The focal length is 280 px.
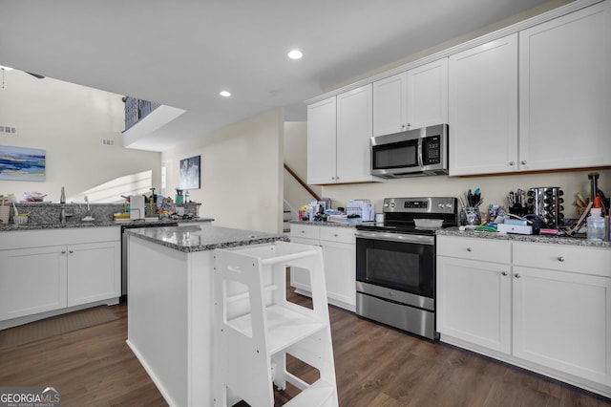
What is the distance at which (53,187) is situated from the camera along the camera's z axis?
6.09m

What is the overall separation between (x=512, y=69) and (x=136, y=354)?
3.48m

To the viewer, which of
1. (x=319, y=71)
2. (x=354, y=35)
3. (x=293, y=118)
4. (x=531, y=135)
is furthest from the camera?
(x=293, y=118)

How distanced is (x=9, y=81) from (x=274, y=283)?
25.2 feet

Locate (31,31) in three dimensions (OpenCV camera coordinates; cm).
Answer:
(-241, -151, 246)

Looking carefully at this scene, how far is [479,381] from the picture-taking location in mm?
1759

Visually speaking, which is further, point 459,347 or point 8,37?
point 8,37

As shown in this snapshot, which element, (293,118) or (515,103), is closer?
(515,103)

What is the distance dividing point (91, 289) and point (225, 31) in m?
2.89

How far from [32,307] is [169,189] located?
524 centimetres

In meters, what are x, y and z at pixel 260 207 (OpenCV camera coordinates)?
(-0.77, 0.07, 4.75)

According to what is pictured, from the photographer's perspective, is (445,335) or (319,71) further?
(319,71)

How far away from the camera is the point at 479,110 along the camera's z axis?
2.25m

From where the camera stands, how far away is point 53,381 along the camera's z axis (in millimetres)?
1755

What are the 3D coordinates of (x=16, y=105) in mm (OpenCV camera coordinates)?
(-5931, -2010, 5746)

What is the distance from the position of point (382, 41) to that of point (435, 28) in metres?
0.46

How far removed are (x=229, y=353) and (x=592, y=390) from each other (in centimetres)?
212

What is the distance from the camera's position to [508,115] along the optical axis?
6.91 feet

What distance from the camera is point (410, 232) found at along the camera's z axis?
2.32 meters

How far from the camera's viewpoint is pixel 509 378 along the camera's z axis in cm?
178

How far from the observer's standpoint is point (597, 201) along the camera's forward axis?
1.73 m

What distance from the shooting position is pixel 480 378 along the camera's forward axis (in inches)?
70.3

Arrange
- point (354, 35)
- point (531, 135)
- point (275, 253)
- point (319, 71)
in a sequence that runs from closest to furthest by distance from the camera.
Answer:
1. point (275, 253)
2. point (531, 135)
3. point (354, 35)
4. point (319, 71)
